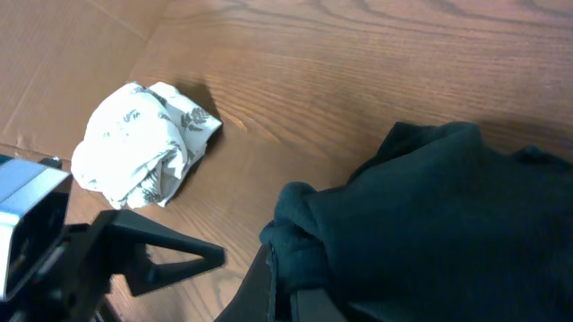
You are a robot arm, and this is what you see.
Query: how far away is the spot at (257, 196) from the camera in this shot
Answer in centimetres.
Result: approximately 41.7 centimetres
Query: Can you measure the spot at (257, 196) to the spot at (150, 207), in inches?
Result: approximately 9.7 inches
